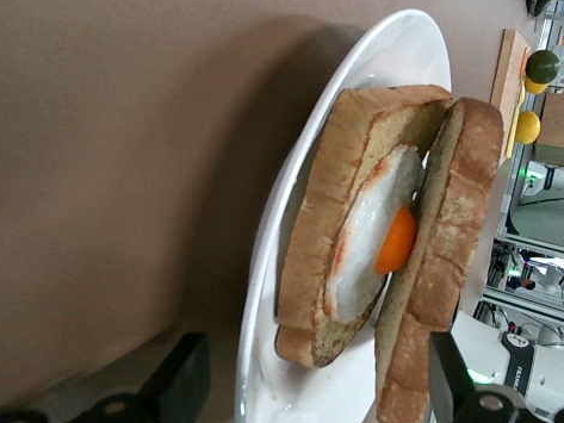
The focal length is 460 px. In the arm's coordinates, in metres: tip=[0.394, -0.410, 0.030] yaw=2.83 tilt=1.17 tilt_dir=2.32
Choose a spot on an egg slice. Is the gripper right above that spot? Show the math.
Egg slice: pixel (357, 241)
Where the gripper would land: (233, 314)
Gap right in the picture ≈ 0.038 m
Gap up in the picture ≈ 0.019 m
Picture right, in the arm's axes = (cos(yaw), sin(yaw)) = (cos(2.83), sin(2.83)) = (-0.952, 0.307)
Picture up, in the arm's axes = (-sin(yaw), cos(yaw)) = (-0.307, -0.952)
Move = gap right · picture right + gap up · picture up = 0.038 · (-0.952, 0.307) + 0.019 · (-0.307, -0.952) = (-0.042, -0.006) m
Target = tip + move = (0.394, -0.410) + (-0.042, -0.006) = (0.352, -0.416) m
Length of the move = √((-0.042)² + (-0.006)²) = 0.042 m
Lined up (within 0.02 m)? 0.042 ≥ 0.02, so no
